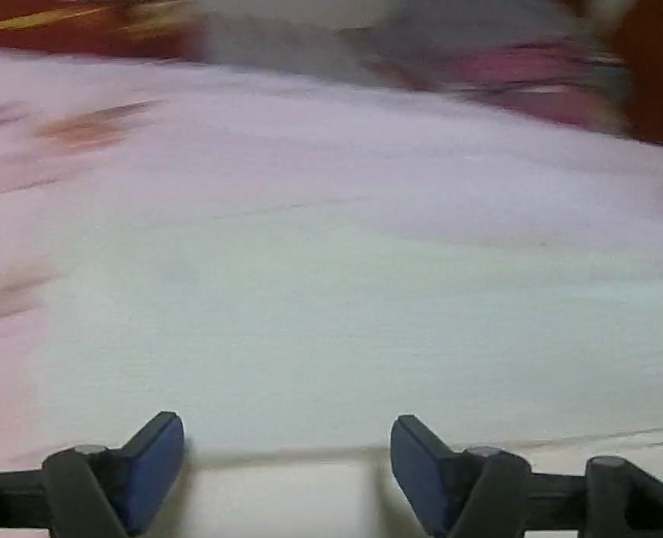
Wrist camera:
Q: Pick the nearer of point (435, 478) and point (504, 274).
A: point (435, 478)
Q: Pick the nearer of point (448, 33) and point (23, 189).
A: point (23, 189)
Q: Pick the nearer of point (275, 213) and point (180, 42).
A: point (275, 213)
